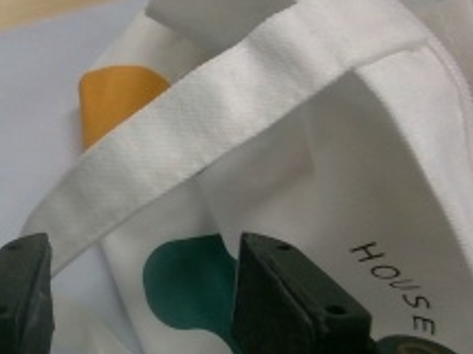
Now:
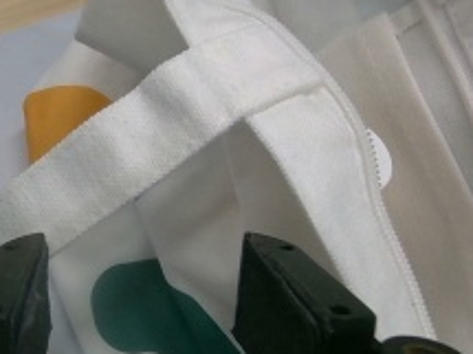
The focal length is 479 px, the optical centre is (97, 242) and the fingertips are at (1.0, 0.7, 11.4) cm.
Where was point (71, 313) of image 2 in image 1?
[122, 287]
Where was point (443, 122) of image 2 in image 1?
out of view
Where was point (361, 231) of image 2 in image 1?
[465, 184]
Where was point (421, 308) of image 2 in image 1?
out of view
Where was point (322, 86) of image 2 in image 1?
[424, 45]
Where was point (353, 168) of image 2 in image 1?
[456, 123]
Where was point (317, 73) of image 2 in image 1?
[421, 31]
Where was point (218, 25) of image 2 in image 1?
out of view
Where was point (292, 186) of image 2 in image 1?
[402, 134]
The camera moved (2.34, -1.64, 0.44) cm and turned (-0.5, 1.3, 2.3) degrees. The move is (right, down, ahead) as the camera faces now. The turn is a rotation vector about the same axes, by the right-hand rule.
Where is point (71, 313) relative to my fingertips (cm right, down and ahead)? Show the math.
In image 1: (122, 287)
Lens distortion: small
With the camera's turn undone = (122, 287) rotated by (0.5, -1.3, -2.3) degrees = (113, 282)
Shift in x = 113 - 71 = 42 px
Pixels from centre = 113 - 97 = 16 px
Depth = (focal length * move right - pixels from centre * move ahead) / shift = (479 * 2.34 - 16 * 0.44) / 42 = (1120.86 - 7.04) / 42 = 1113.82 / 42 = 26.5 cm
Right of the camera = (x - centre x) * depth / focal length = (71 - 97) * 26.5 / 479 = -1.4 cm
Down from the camera = (y - centre y) * depth / focal length = (313 - 242) * 26.5 / 479 = 3.9 cm
From the fingertips = (right, down, depth) - fingertips = (-1.4, 3.9, 26.5) - (1.0, 0.7, 11.4) = (-2.4, 3.2, 15.1) cm
Between the fingers? no
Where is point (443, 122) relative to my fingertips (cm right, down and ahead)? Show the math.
In image 1: out of view, so can't triangulate
Depth: about 16.6 cm
Right of the camera = (x - centre x) * depth / focal length = (443 - 97) * 16.6 / 479 = 12.0 cm
Down from the camera = (y - centre y) * depth / focal length = (122 - 242) * 16.6 / 479 = -4.2 cm
From the fingertips = (right, down, depth) - fingertips = (12.0, -4.2, 16.6) - (1.0, 0.7, 11.4) = (11.0, -4.9, 5.2) cm
Between the fingers? no
